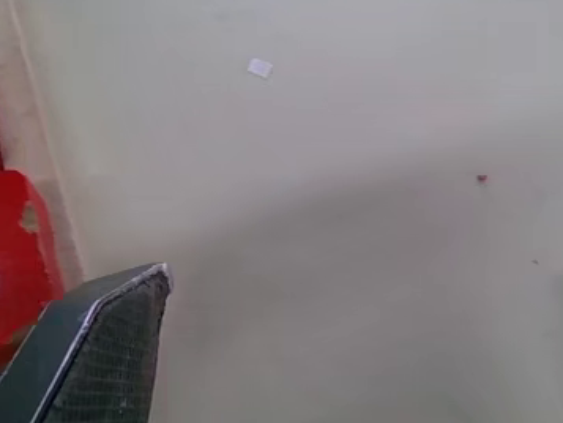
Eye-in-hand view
<question>The point at column 344, row 188: more than 190 mm from the lens or not? (yes/no)</question>
<answer>No.</answer>
<question>Q: distance between the point at column 344, row 188 and the point at column 521, row 420? Answer in a sentence.</question>
<answer>They're about 57 mm apart.</answer>
<question>What's the distance to the point at column 21, row 258 from the camera position? Answer in a sentence.</question>
<answer>It's about 101 mm away.</answer>
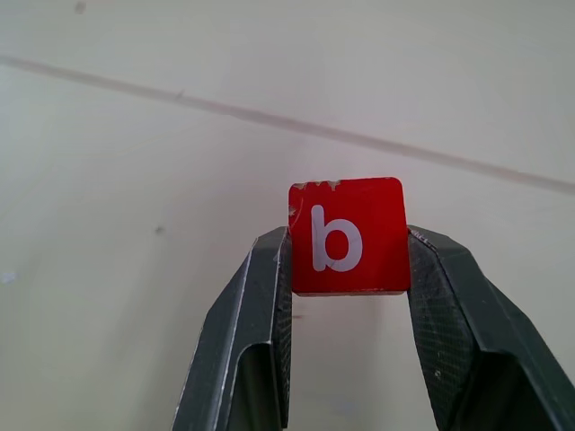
<question>The point at column 386, row 142: more than 300 mm from the lens or not? (yes/no)</question>
<answer>No.</answer>
<question>Q: distance between the point at column 380, row 280 and the point at column 384, row 189? Answer in a sentence.</question>
<answer>They're about 25 mm apart.</answer>
<question>What's the distance to the point at column 126, row 314 from the camera position? Answer in a sentence.</question>
<answer>It's about 113 mm away.</answer>
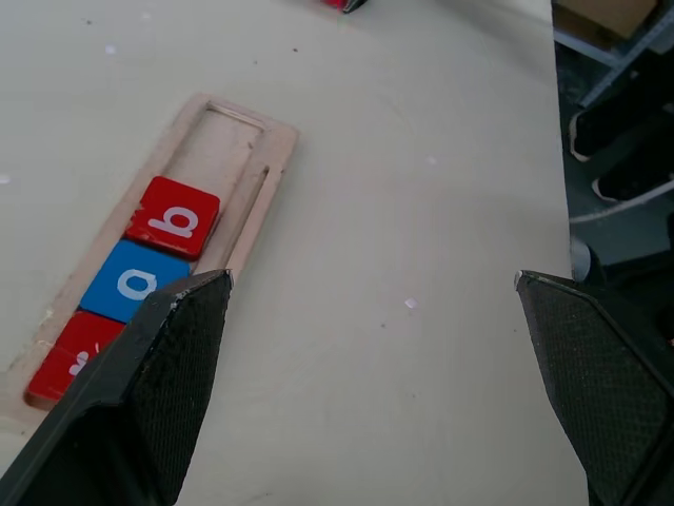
<question>The point at column 301, row 57: more than 340 mm from the lens or not? (yes/no)</question>
<answer>No.</answer>
<question>Q: distance between the point at column 241, row 117 and the point at column 3, row 155? Answer in a sentence.</question>
<answer>They're about 103 mm apart.</answer>
<question>What's the distance to the point at column 620, row 344 from the camera position? Answer in a sentence.</question>
<answer>It's about 66 mm away.</answer>
